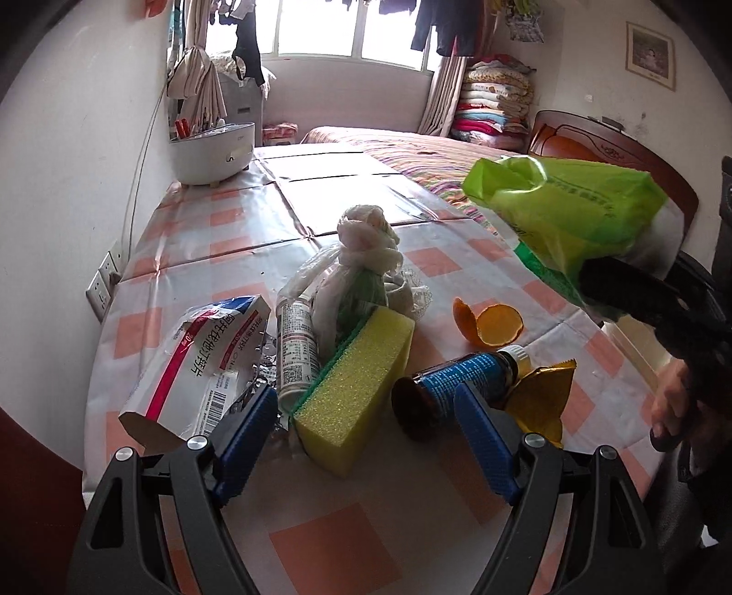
How much more distant from the viewpoint is the surface at x=453, y=144 than the surface at x=439, y=467? Give it in cm. 105.7
How much more distant from the viewpoint is the surface at x=429, y=226 than the surface at x=511, y=388? Give it in cm. 23.6
How much more distant from the viewpoint is the surface at x=335, y=77 than the surface at x=194, y=400? Give it in cm. 175.9
How far is the surface at x=563, y=145 from me, looking through this camera? Give it in cm. 166.2
How far from the surface at x=429, y=226 is the surface at x=511, y=388? Give it in cm. 29.7
